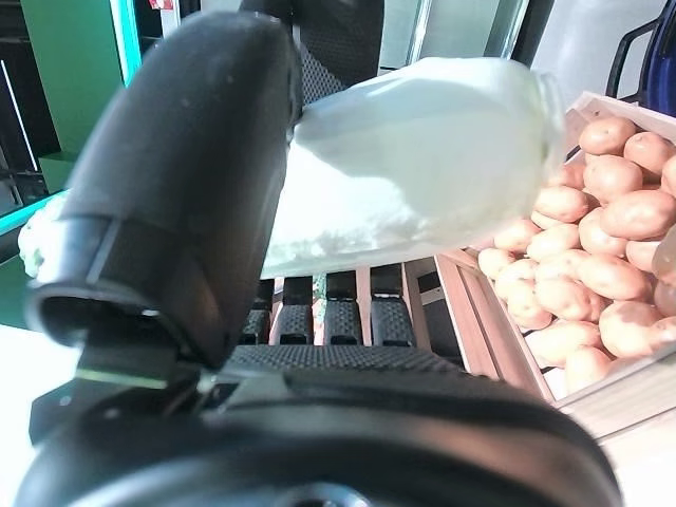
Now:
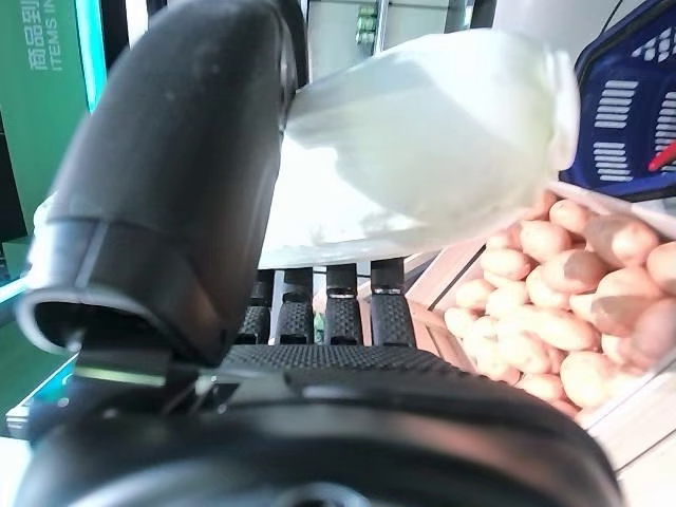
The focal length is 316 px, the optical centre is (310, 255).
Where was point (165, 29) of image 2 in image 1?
moved
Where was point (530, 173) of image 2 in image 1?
moved
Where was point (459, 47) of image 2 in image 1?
moved
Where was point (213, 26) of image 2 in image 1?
moved
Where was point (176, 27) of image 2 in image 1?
moved
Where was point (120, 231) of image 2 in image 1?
on the gripper
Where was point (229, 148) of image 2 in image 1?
on the gripper
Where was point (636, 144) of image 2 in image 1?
out of view
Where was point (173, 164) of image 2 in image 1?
on the gripper
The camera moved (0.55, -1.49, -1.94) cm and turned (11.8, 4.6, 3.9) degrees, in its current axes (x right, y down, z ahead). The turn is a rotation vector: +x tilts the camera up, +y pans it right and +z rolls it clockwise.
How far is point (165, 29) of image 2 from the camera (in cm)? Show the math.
Match in image 1: it moved, so can't triangulate
Depth ≈ 6.5 cm
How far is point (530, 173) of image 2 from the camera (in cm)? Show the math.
Match in image 1: it moved, so can't triangulate
Depth ≈ 10.1 cm
